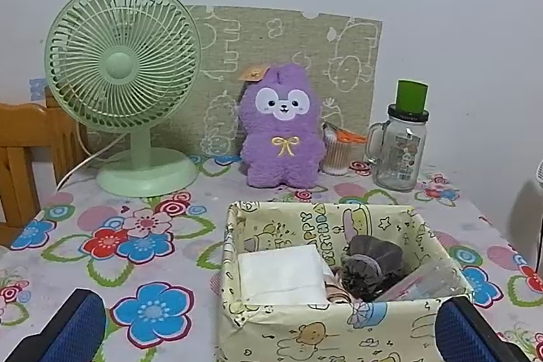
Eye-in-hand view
In this photo, which way must the pale yellow cartoon-print box at (334, 342) travel vertically to reach the purple plush toy: up or down? Format: JSON Answer: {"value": "up"}
compared to the purple plush toy, is the pale yellow cartoon-print box at (334, 342) closer to or farther from the camera? Format: JSON Answer: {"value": "closer"}
Based on the photo, is the purple plush toy narrow enough to grip with fingers that open to 20 cm? Format: JSON Answer: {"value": true}
